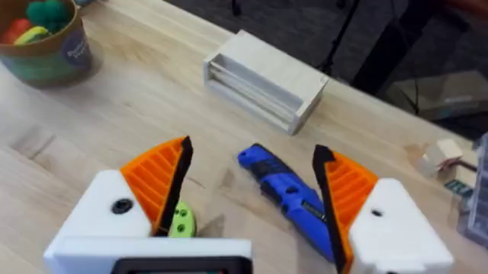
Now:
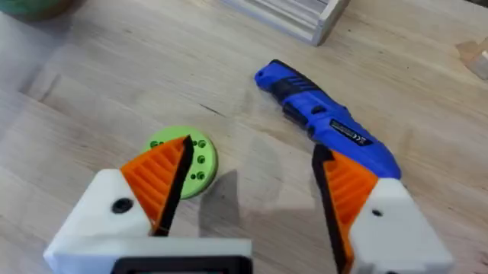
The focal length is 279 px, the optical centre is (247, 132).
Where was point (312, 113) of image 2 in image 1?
[286, 192]
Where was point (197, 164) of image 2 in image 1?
[177, 232]
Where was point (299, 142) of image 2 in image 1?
[273, 219]
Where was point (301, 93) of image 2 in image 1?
[278, 175]
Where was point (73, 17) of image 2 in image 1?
[80, 87]
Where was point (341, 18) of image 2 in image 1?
[312, 115]
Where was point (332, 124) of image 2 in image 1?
[303, 204]
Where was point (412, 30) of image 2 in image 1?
[368, 130]
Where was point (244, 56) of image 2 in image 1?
[229, 137]
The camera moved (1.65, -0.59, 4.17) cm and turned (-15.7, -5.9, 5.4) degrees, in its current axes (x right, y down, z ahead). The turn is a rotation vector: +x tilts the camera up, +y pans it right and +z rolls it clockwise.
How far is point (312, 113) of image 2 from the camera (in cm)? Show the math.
Same point in image 1: (286, 192)
Lens distortion: small
Corrected for the turn = (286, 192) rotated by (15.7, 5.9, -5.4) degrees = (317, 110)
Disparity in x = 317 − 312 = 5 px, too small to triangulate
Estimated depth ≈ 32.2 cm
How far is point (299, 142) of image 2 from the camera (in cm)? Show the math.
Same point in image 1: (273, 219)
Lens distortion: small
Corrected for the turn = (273, 219) rotated by (15.7, 5.9, -5.4) degrees = (305, 137)
Disparity in x = 305 − 299 = 6 px, too small to triangulate
Estimated depth ≈ 35.2 cm
